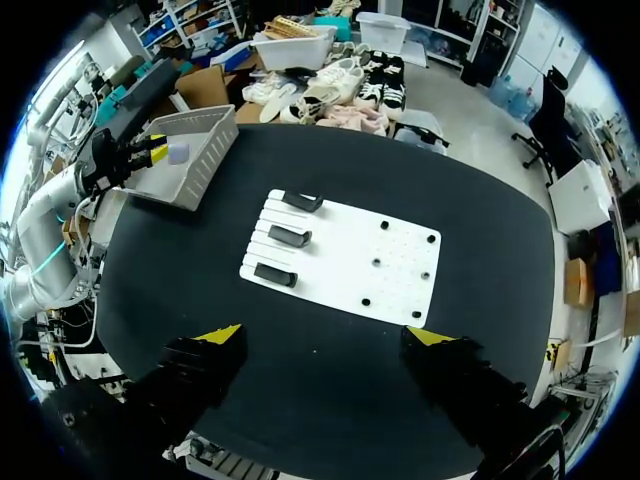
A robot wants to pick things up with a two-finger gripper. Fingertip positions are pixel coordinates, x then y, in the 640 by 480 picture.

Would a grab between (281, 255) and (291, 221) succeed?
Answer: Yes

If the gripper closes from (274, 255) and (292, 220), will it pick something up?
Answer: Yes

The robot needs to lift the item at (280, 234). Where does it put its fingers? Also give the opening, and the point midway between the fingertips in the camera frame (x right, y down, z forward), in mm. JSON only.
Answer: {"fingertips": [[288, 252], [296, 227]], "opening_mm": 42, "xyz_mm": [-49, -17, 318]}

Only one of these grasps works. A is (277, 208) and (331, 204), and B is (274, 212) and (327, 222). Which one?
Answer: A

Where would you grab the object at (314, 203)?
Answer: [[299, 216], [308, 194]]

